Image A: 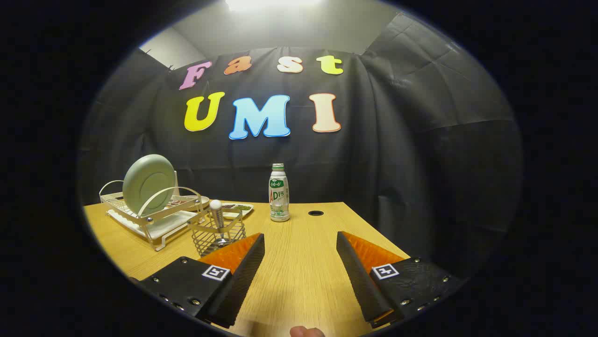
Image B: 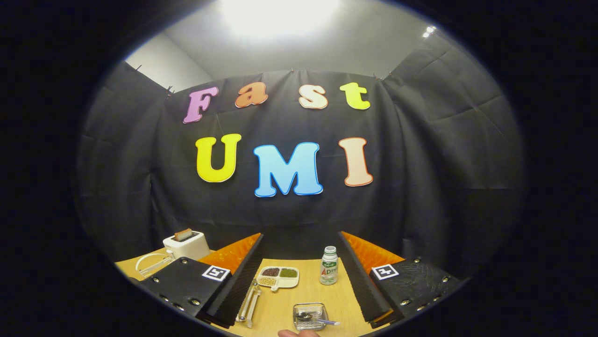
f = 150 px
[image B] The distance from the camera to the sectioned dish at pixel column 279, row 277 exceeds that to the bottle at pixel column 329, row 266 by 3 in.
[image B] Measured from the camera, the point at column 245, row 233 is 29 in away.
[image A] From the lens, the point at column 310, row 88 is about 32 in away.
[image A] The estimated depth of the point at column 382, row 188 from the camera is 29 in.
